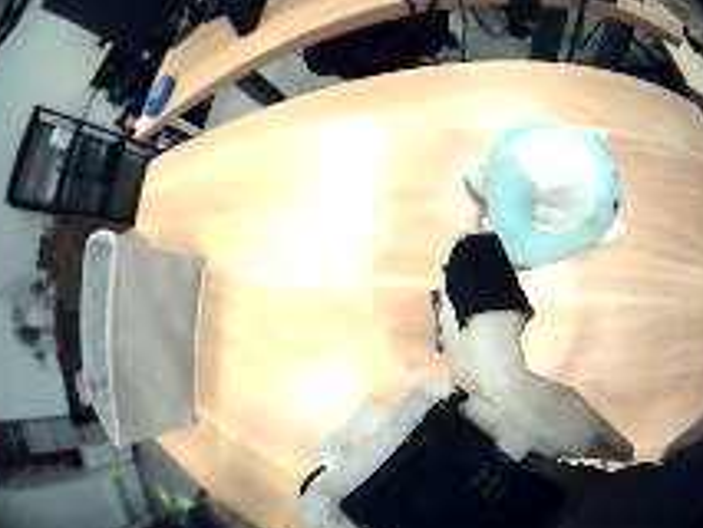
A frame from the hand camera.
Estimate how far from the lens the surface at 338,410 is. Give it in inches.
Roughly 10.6 in.
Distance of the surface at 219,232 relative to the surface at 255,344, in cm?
Roughly 19.4 cm.
